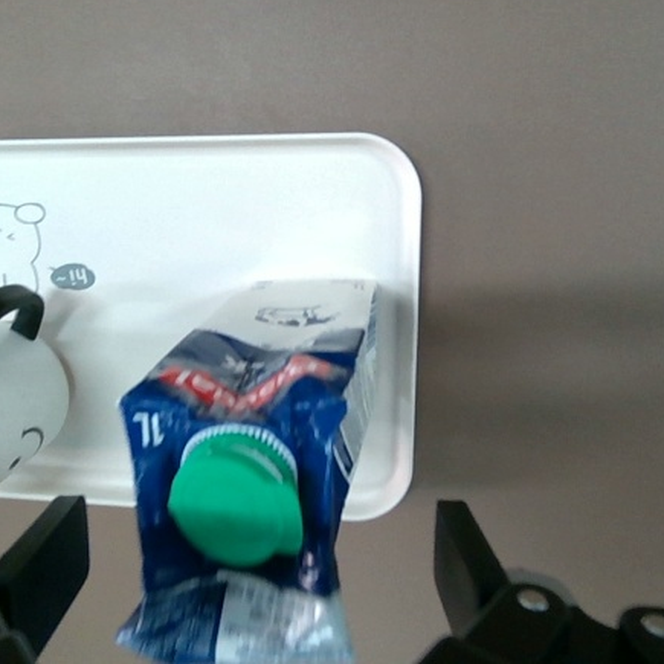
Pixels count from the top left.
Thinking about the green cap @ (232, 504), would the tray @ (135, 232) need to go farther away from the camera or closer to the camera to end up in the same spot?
Closer
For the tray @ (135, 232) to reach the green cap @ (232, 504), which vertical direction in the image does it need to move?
Down
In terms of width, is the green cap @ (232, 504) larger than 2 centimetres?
Yep
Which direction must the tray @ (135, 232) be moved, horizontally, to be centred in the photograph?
Right
